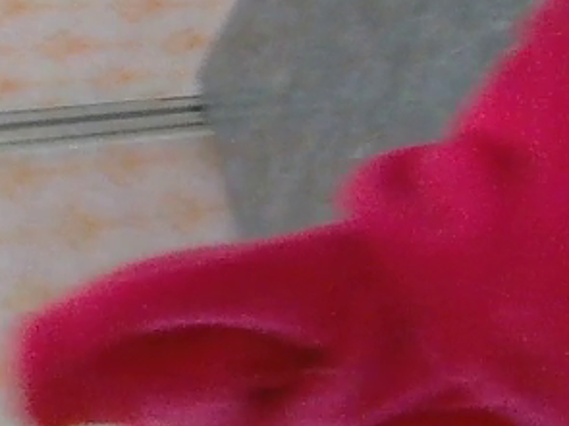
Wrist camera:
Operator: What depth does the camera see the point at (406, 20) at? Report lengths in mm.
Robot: Approximately 482 millimetres.
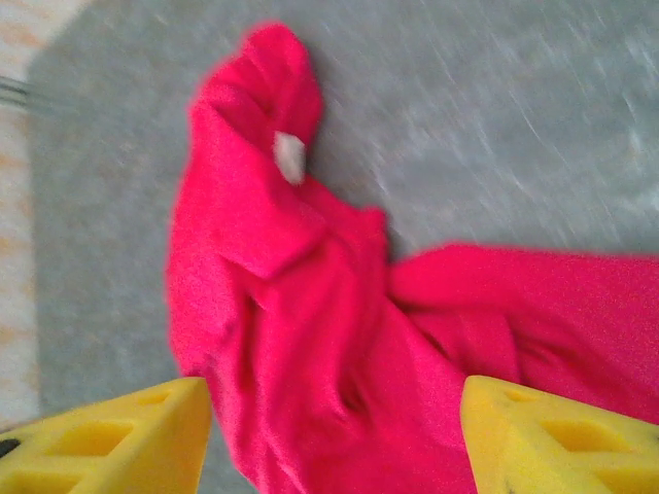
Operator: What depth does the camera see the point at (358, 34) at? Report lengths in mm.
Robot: Approximately 278 millimetres.
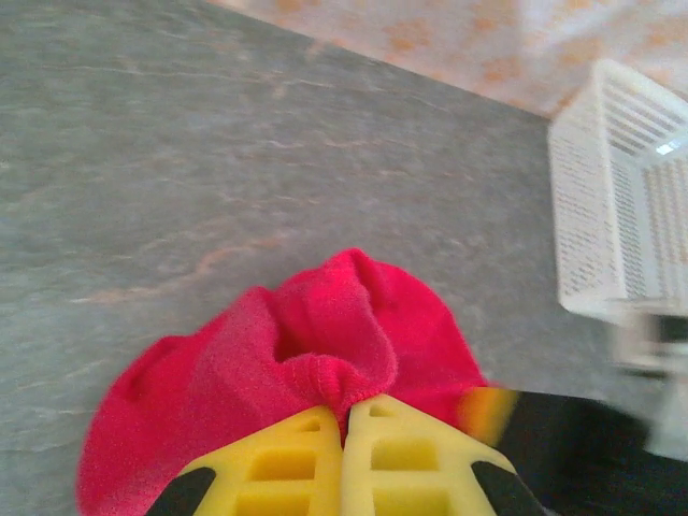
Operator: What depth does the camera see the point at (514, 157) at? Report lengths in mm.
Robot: Approximately 568 millimetres.
